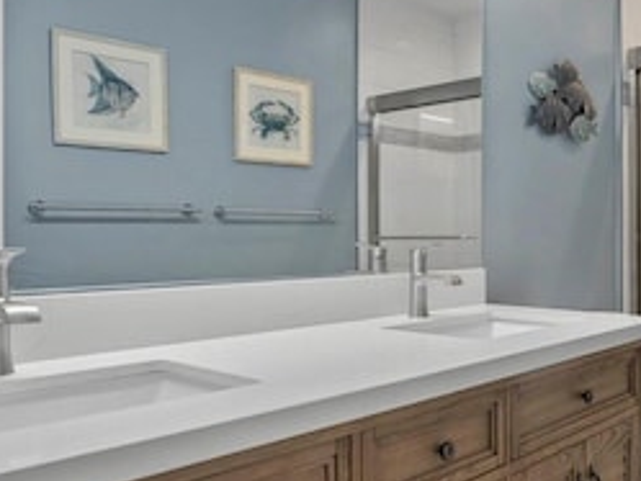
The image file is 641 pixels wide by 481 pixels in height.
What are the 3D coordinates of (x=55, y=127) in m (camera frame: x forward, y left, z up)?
(1.34, 0.42, 0.19)

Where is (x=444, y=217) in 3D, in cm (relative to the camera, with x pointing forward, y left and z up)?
(196, -34, 6)

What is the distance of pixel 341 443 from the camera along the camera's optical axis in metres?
0.98

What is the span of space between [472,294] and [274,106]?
790 mm

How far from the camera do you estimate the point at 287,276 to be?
1649 mm

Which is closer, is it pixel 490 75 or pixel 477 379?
pixel 477 379

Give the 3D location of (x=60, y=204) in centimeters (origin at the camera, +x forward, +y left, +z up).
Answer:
(136, 41, 6)

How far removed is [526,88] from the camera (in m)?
2.21

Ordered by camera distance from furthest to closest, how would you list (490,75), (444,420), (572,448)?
(490,75) > (572,448) > (444,420)

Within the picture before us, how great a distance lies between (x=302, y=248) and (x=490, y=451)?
67 centimetres

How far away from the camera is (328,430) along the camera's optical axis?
97cm

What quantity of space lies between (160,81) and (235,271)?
1.31ft

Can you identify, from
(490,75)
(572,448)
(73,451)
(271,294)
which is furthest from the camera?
(490,75)

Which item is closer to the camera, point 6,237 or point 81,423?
point 81,423

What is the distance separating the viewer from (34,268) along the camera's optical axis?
134 centimetres

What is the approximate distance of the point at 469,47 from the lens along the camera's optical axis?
2016 millimetres

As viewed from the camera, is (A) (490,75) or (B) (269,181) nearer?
(B) (269,181)

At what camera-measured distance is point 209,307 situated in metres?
1.51

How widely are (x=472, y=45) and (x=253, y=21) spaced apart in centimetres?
72

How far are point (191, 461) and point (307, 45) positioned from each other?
1074 mm

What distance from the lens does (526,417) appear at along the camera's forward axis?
126cm

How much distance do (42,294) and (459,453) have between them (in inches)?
28.8

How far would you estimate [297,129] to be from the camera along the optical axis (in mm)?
1652
